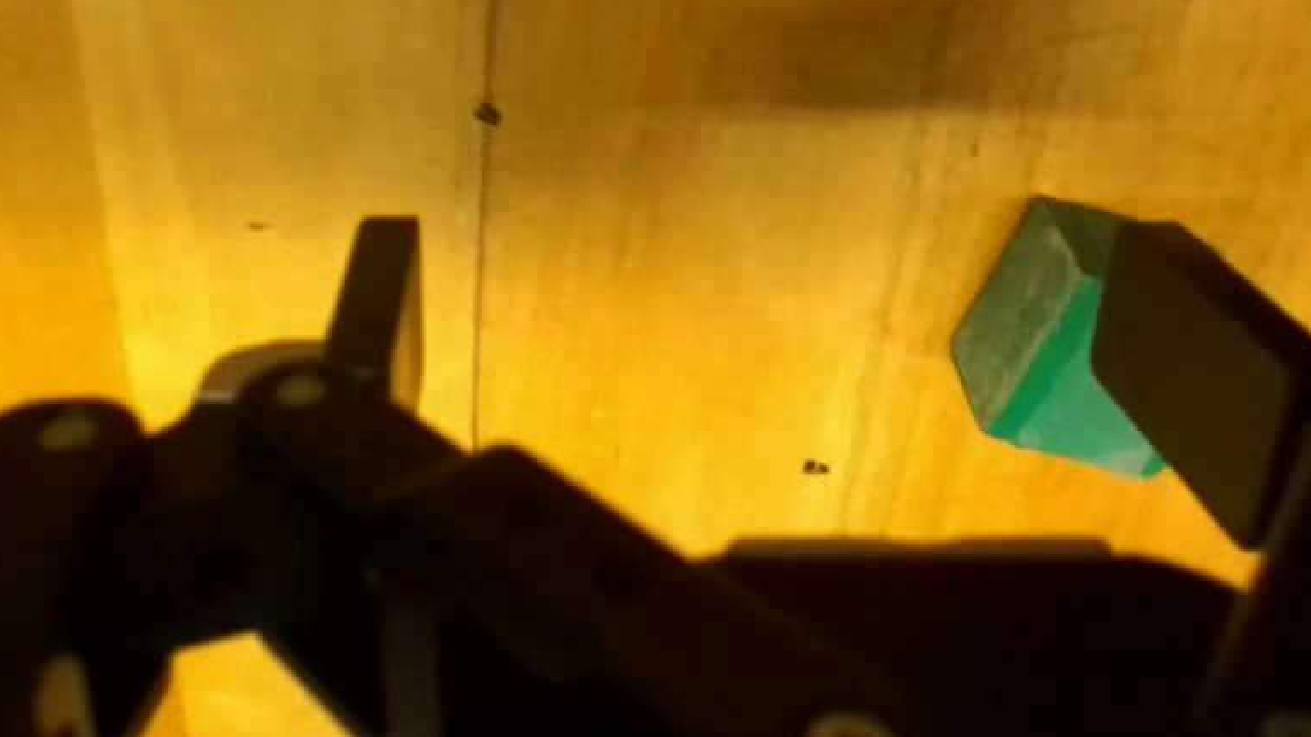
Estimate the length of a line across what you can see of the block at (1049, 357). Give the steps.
Real size: about 4.9 cm
Opposite edges: (1022, 221), (1069, 459)
Apparent size = sqrt((1069 - 1022)^2 + (459 - 221)^2) = 243 px
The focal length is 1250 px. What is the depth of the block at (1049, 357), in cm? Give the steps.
Distance = focal length * real size / apparent size = 1250 * 4.9 / 243 = 25.2 cm
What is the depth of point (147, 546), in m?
0.109
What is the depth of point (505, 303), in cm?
28.0
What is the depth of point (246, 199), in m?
0.270
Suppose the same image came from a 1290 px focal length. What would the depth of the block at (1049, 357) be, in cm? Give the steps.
Distance = focal length * real size / apparent size = 1290 * 4.9 / 243 = 26.0 cm
